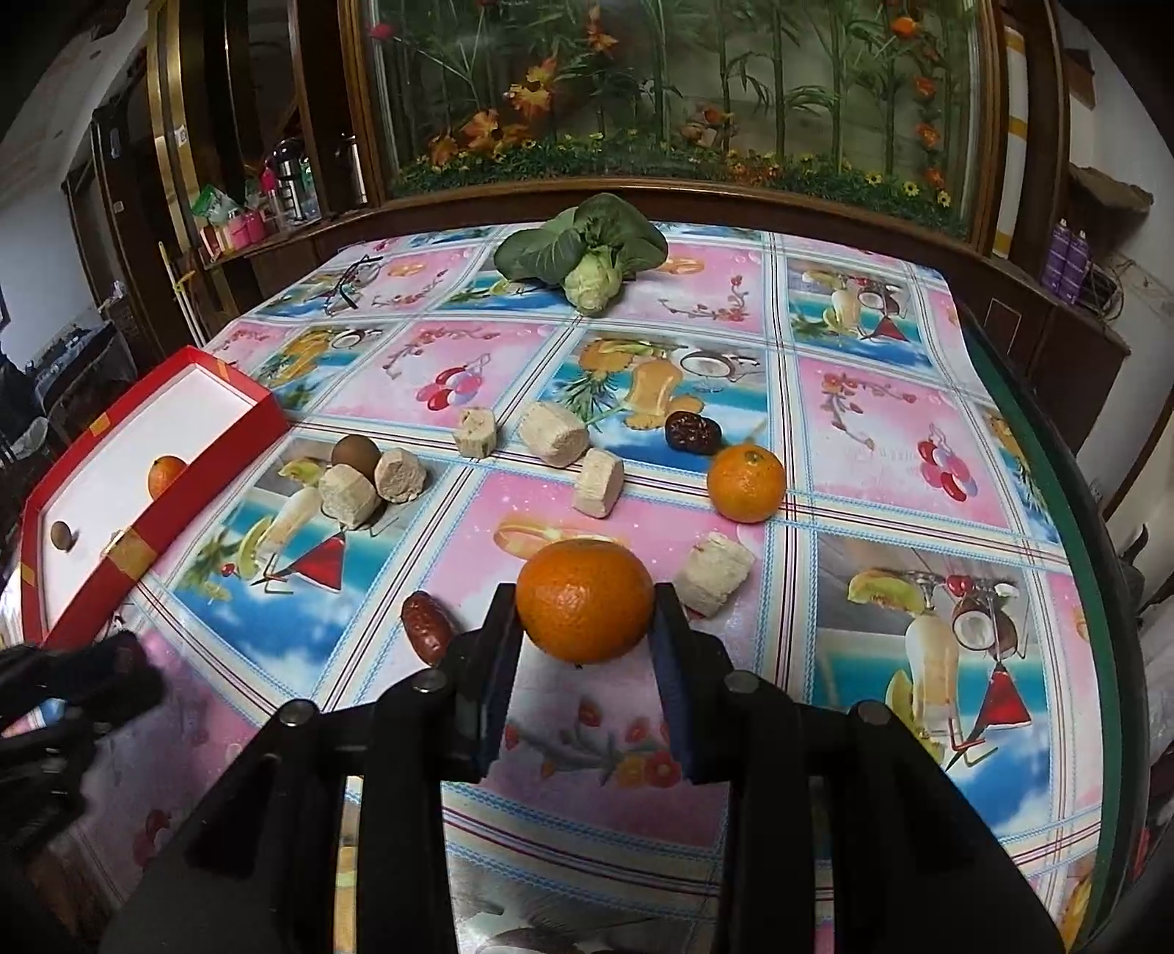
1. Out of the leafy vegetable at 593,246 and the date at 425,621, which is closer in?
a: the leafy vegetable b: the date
b
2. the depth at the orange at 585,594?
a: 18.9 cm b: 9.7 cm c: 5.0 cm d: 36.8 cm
b
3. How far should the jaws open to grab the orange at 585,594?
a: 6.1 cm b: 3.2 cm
b
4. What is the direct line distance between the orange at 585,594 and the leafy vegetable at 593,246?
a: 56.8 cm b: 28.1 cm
b
